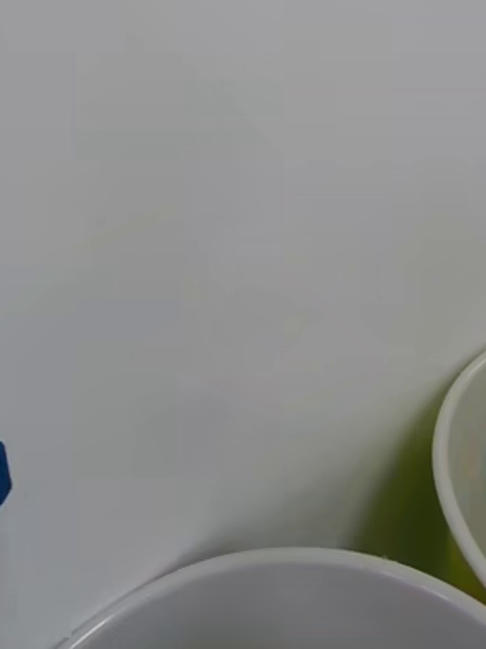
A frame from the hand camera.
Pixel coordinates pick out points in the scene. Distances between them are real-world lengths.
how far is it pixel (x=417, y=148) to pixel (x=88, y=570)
7.5 inches

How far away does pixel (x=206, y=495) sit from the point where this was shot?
9.8 inches

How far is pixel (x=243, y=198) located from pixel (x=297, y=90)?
1.5 inches

